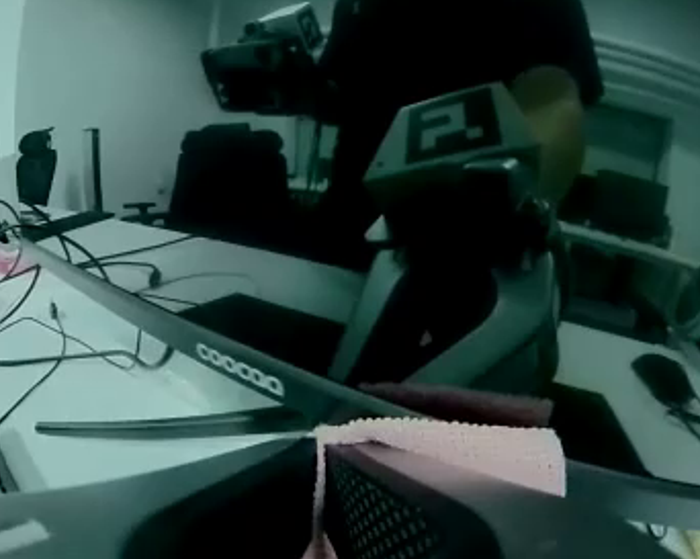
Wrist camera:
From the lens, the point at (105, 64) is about 203 cm away.
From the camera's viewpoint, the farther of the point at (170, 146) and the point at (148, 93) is the point at (170, 146).
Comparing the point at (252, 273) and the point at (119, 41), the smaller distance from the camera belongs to the point at (252, 273).
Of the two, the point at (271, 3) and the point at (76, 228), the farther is the point at (271, 3).
